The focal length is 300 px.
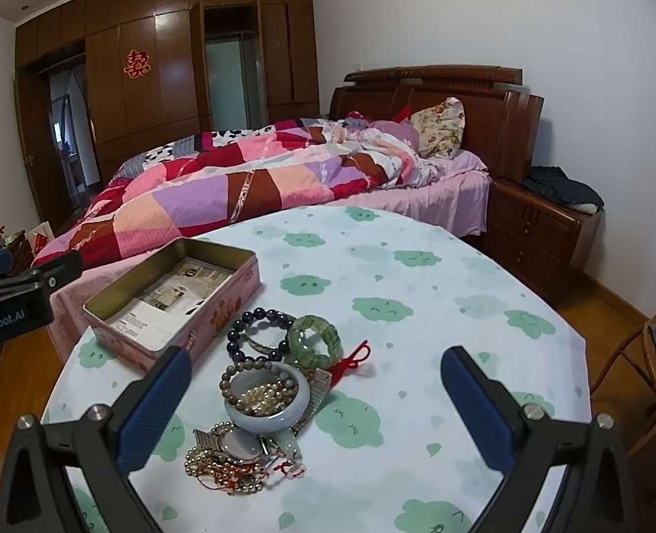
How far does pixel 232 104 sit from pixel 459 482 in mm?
4287

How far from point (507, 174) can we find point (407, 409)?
1480mm

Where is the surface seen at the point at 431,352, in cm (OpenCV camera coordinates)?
(10.4, 8.6, 27.8)

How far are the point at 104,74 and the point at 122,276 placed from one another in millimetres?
3274

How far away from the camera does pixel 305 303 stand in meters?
0.360

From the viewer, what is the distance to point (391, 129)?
4.774 feet

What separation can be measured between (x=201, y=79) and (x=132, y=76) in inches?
31.00

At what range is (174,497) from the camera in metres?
0.148

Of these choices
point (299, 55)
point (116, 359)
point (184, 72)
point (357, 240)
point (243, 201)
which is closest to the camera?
point (116, 359)

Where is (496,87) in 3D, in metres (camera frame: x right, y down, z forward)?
(0.975, -1.013, 1.280)

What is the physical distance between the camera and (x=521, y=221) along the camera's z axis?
1.179 m

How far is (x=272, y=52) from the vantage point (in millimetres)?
2665

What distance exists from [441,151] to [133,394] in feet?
5.270

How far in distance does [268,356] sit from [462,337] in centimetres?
20.0

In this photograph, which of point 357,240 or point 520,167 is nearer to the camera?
point 357,240

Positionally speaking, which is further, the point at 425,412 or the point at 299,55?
the point at 299,55

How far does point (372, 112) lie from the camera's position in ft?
6.983

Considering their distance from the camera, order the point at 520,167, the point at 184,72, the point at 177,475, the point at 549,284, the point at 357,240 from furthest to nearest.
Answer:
the point at 184,72 → the point at 520,167 → the point at 549,284 → the point at 357,240 → the point at 177,475

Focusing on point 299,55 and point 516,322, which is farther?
point 299,55

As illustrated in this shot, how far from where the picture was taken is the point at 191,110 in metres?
2.676

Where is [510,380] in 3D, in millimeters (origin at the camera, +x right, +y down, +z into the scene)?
(170, 105, 226)

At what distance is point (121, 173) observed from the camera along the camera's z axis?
1439 mm

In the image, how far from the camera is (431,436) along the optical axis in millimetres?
198
